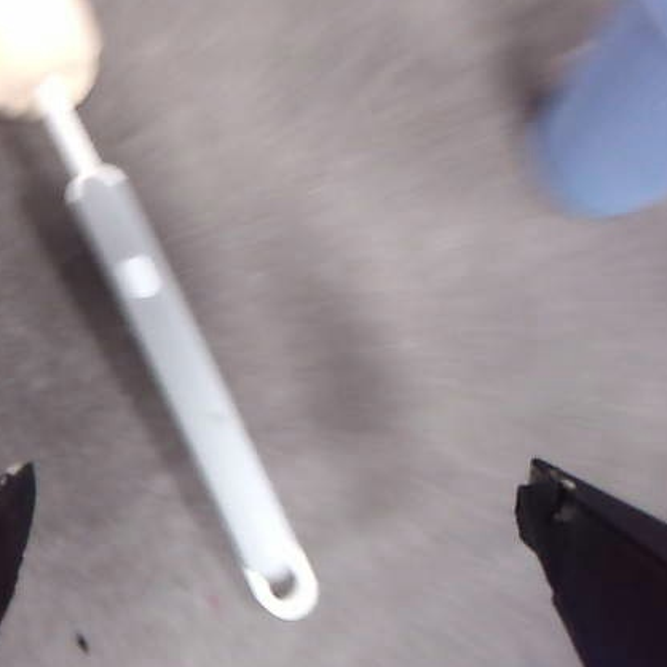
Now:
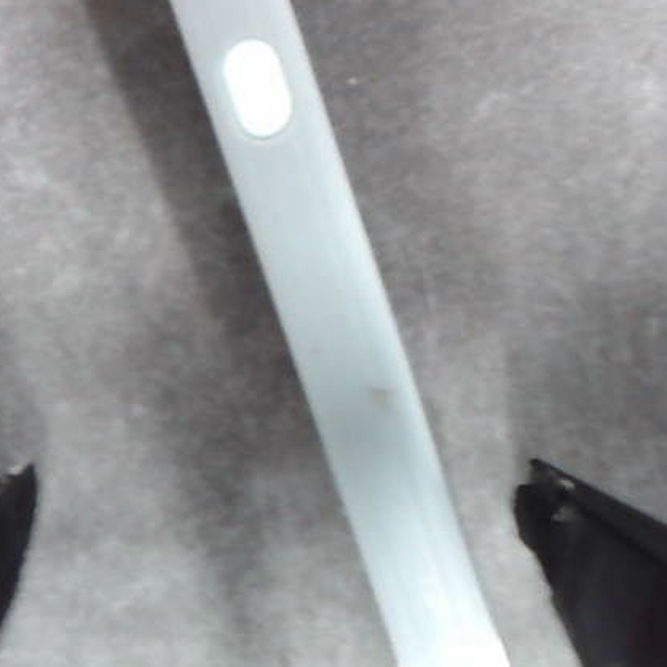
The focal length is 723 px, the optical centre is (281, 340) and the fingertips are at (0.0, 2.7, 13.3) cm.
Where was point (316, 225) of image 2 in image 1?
[178, 338]
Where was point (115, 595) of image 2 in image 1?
[81, 561]
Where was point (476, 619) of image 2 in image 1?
[282, 527]
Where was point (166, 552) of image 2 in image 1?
[110, 531]
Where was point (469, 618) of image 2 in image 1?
[278, 526]
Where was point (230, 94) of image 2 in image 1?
[129, 281]
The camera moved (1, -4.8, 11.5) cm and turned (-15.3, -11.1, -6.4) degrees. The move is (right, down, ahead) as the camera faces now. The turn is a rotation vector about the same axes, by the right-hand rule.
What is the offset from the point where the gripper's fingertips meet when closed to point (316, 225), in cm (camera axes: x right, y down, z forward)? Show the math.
In image 1: (178, 338)
Lens distortion: small
Corrected for the turn = (178, 338) rotated by (15.3, 11.1, 6.4) degrees = (330, 137)
Disparity in y = 137 - 225 = -88 px
Pixels from centre = 137 - 340 = -203 px
Depth = (focal length * move down - pixels from centre * move ahead) / disparity = (723 * (-4.8) - (-203) * 11.5) / (-88) = (-3470.4 - (-2334.5)) / (-88) = -1135.9 / (-88) = 12.9 cm
Right of the camera = (x - centre x) * depth / focal length = (316 - 281) * 12.9 / 723 = 0.6 cm
Down from the camera = (y - centre y) * depth / focal length = (225 - 340) * 12.9 / 723 = -2.1 cm
From the fingertips = (right, down, depth) - fingertips = (0.6, -2.1, 12.9) - (0.0, 2.7, 13.3) = (0.6, -4.8, -0.4) cm
Is that point where the fingertips would close? no
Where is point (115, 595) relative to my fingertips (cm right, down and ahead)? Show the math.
In image 1: (81, 561)
Lens distortion: small
Corrected for the turn = (81, 561) rotated by (15.3, 11.1, 6.4) degrees = (220, 343)
Disparity in y = 343 - 595 = -252 px
Pixels from centre = 343 - 340 = 3 px
Depth = (focal length * move down - pixels from centre * move ahead) / disparity = (723 * (-4.8) - 3 * 11.5) / (-252) = (-3470.4 - 34.5) / (-252) = -3504.9 / (-252) = 13.9 cm
Right of the camera = (x - centre x) * depth / focal length = (115 - 281) * 13.9 / 723 = -3.2 cm
Down from the camera = (y - centre y) * depth / focal length = (595 - 340) * 13.9 / 723 = 4.9 cm
From the fingertips = (right, down, depth) - fingertips = (-3.2, 4.9, 13.9) - (0.0, 2.7, 13.3) = (-3.2, 2.2, 0.6) cm
Is that point where the fingertips would close? no
